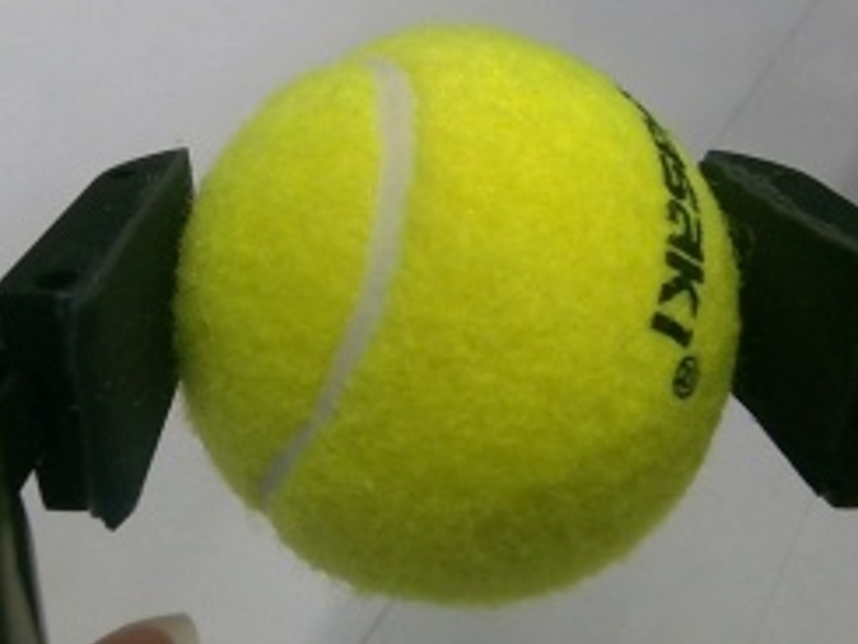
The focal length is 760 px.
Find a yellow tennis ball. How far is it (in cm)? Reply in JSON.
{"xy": [453, 309], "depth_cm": 5.8}
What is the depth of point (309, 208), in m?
0.063
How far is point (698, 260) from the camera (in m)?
0.064
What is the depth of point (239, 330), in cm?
6.7
